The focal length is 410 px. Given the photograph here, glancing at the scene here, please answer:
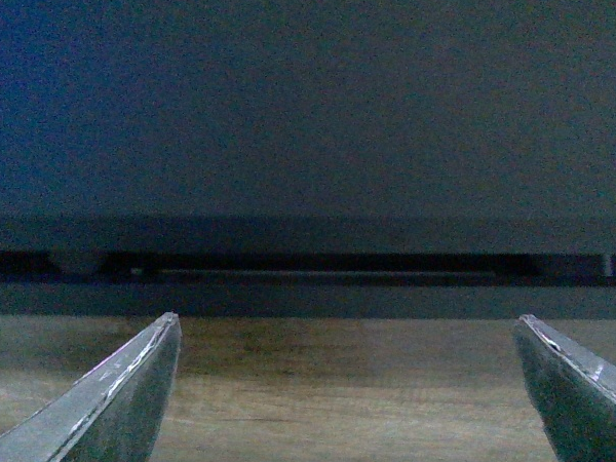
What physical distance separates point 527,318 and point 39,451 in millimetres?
100

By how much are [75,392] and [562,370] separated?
3.72 inches

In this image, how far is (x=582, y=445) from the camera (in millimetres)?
79

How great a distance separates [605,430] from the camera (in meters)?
0.07

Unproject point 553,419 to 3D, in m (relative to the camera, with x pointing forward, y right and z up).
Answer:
(0.086, 0.053, -0.041)

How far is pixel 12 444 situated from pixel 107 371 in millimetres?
18

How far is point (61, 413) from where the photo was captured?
0.218 feet

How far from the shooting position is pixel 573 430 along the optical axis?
0.08 m

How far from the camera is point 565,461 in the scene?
84mm

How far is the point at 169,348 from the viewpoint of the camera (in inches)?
3.77

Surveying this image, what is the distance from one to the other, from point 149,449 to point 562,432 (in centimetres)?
8.8

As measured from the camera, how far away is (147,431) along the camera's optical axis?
86 millimetres

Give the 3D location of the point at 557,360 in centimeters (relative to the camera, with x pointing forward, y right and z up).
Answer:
(8.4, 5.2, -2.7)

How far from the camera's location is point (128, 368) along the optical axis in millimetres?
78
